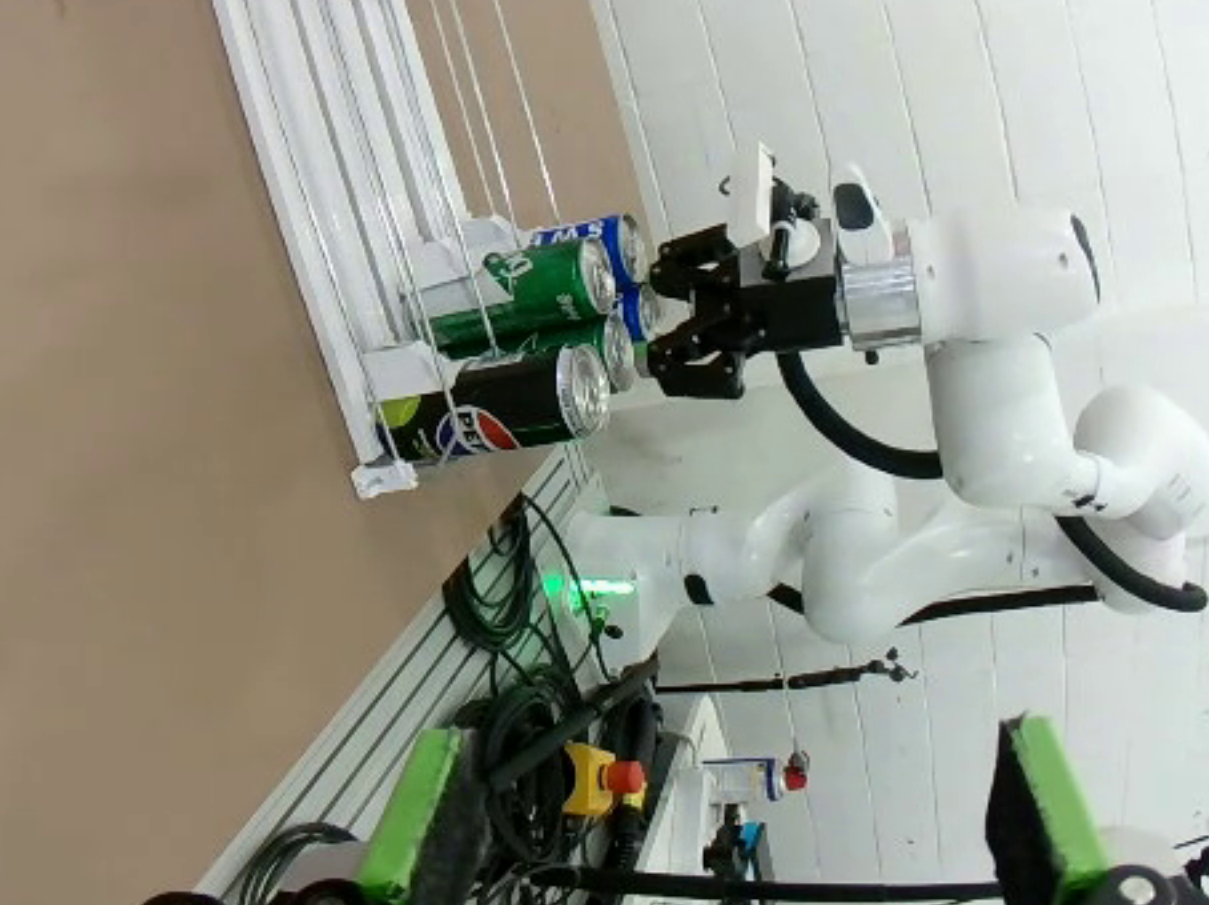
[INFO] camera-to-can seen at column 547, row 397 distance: 53 cm
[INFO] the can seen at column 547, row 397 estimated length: 14 cm
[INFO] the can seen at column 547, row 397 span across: 5 cm
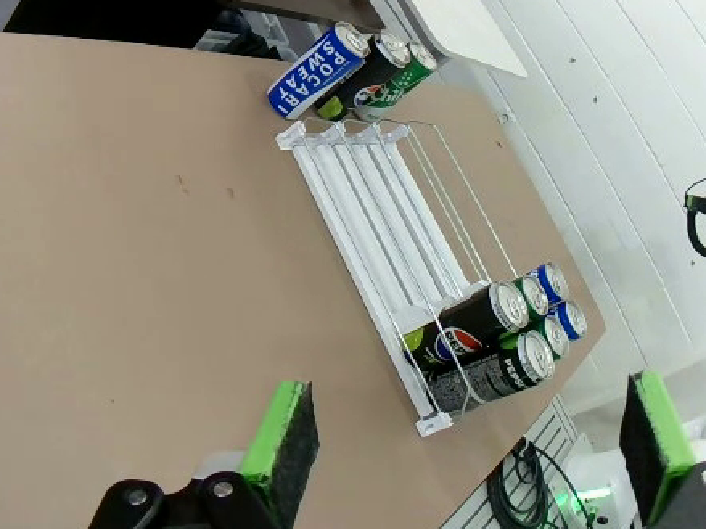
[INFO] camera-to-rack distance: 72 cm
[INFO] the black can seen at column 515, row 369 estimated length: 13 cm
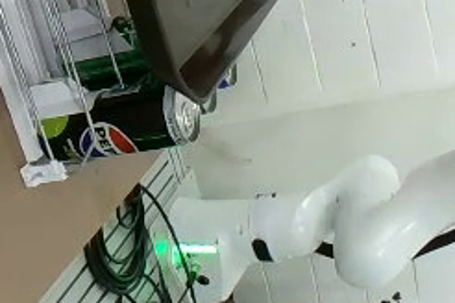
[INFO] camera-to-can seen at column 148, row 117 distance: 53 cm
